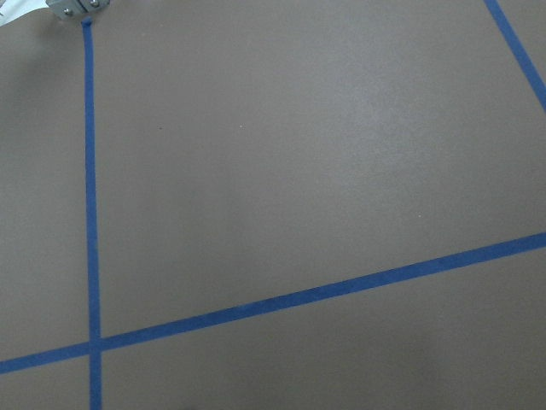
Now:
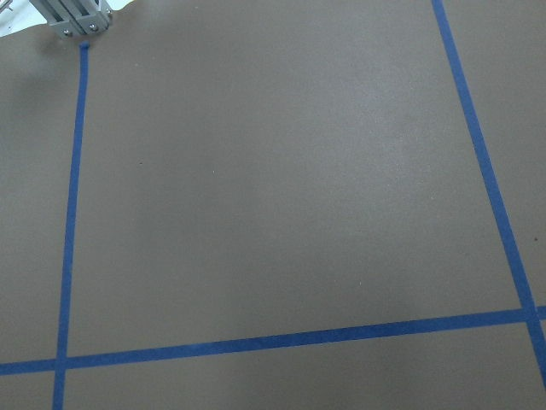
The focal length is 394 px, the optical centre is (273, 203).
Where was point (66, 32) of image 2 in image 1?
[67, 11]
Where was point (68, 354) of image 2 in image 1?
[103, 335]
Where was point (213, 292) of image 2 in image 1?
[257, 247]
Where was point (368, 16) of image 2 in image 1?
out of view
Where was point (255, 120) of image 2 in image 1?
[278, 69]
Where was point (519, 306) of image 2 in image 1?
out of view
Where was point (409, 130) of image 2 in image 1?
[445, 57]
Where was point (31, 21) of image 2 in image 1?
[29, 7]
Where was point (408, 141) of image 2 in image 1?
[446, 68]
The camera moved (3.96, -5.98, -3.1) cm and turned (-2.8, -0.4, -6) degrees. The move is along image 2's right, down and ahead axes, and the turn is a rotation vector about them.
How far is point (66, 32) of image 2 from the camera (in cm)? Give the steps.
Same point in image 1: (67, 11)
Lens distortion: small
Corrected for the turn = (67, 11) rotated by (2.8, 0.4, 6) degrees = (88, -34)
Parallax in y = -34 − 32 = -66 px
Pixels from centre = -34 − 203 = -237 px
Depth = (focal length × move down − pixels from centre × move ahead) / parallax = (394 × (-5.98) − (-237) × (-3.1)) / (-66) = (-2356.12 − 734.7) / (-66) = -3090.82 / (-66) = 46.8 cm
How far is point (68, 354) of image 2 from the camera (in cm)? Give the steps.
Same point in image 1: (103, 335)
Lens distortion: small
Corrected for the turn = (103, 335) rotated by (2.8, 0.4, 6) degrees = (97, 296)
Parallax in y = 296 − 354 = -58 px
Pixels from centre = 296 − 203 = 93 px
Depth = (focal length × move down − pixels from centre × move ahead) / parallax = (394 × (-5.98) − 93 × (-3.1)) / (-58) = (-2356.12 − (-288.3)) / (-58) = -2067.82 / (-58) = 35.7 cm
